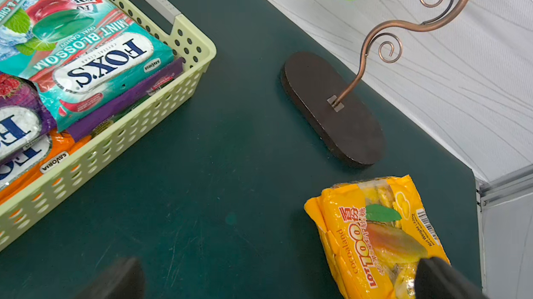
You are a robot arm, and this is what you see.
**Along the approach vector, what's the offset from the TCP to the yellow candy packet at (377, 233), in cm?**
19.1

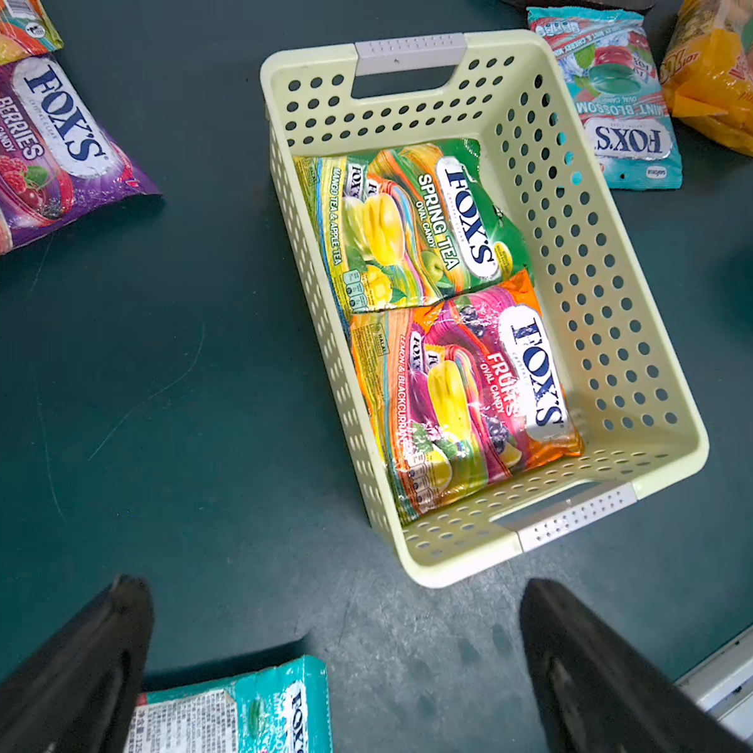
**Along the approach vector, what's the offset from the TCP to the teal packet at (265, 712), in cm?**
6.7

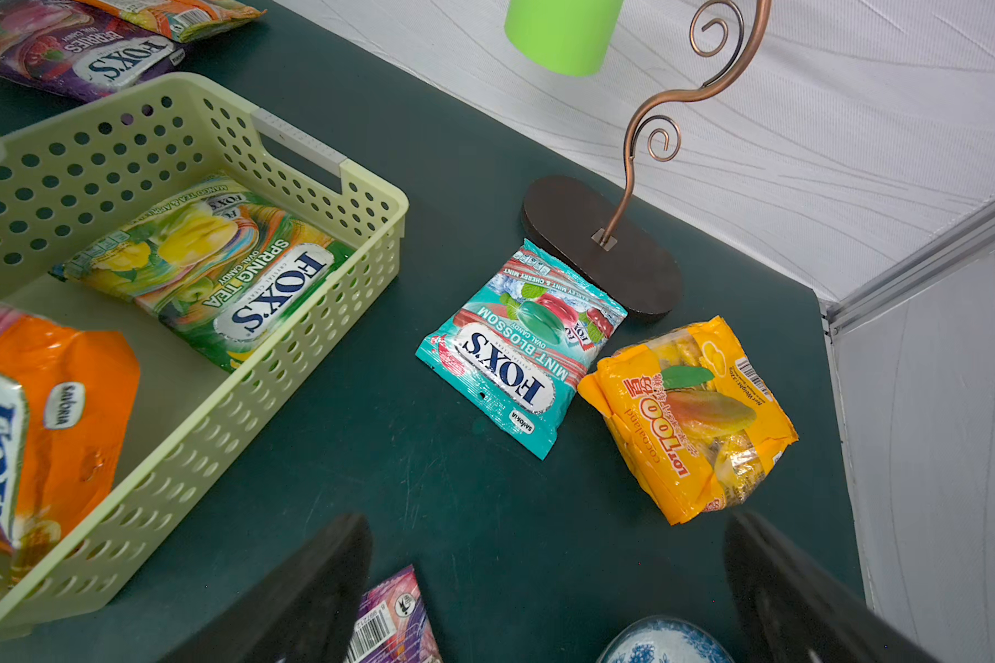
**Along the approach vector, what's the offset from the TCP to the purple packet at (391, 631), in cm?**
6.0

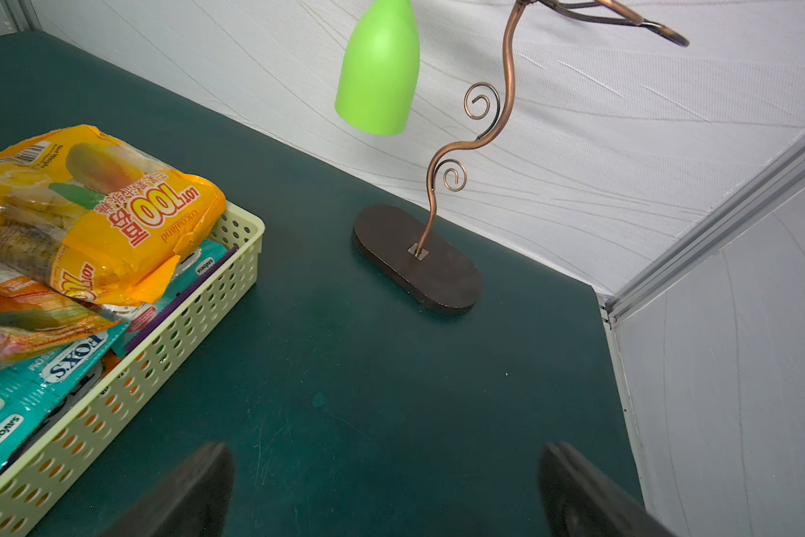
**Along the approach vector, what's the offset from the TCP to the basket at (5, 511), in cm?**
5.2

